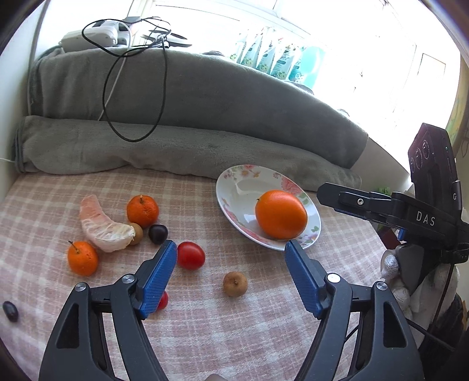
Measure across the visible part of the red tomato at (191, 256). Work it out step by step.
Real size ≈ 3.0 cm
Endpoints: (191, 241), (191, 270)
Apparent size = 270 - 241 = 29 px
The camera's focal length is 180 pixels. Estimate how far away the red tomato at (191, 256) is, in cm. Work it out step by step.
Depth = focal length × real size / apparent size = 180 × 3.0 / 29 = 18.6 cm
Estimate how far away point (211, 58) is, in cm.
22.3
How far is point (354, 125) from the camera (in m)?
0.356
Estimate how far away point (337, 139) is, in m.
0.374
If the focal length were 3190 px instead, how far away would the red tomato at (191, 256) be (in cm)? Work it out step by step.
Depth = focal length × real size / apparent size = 3190 × 3.0 / 29 = 330.0 cm
